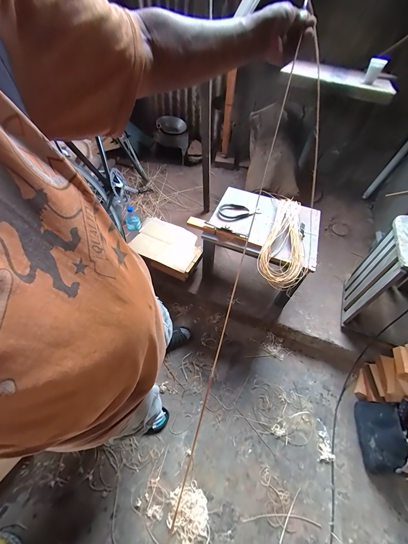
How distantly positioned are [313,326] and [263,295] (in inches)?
11.76

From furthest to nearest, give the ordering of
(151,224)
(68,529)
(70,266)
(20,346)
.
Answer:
(151,224) → (68,529) → (70,266) → (20,346)

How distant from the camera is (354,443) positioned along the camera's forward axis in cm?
93.6

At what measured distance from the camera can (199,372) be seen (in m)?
1.093

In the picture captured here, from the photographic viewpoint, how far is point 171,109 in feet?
6.641

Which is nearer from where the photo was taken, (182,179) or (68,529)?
(68,529)

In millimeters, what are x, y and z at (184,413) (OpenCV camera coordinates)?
(-87, 628, 990)

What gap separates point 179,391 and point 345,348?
82.7cm

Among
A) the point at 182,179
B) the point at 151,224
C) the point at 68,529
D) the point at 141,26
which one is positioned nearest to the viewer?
the point at 141,26

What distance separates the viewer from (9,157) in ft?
0.514

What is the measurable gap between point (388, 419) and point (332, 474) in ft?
1.011

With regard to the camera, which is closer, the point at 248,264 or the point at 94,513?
the point at 94,513

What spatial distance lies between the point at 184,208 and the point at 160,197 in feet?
0.702

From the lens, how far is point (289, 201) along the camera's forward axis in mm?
1155

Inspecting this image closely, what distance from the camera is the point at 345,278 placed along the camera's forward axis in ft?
4.567

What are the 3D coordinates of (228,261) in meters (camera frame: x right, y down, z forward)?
(0.157, -0.068, 1.405)

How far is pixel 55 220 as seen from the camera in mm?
192

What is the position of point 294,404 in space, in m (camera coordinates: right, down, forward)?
(0.415, 0.610, 1.025)

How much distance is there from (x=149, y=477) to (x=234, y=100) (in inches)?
92.63

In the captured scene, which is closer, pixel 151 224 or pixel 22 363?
pixel 22 363

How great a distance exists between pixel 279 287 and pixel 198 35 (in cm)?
75.4

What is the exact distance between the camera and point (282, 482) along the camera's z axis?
0.857 metres

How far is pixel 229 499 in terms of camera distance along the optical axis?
82.7 cm
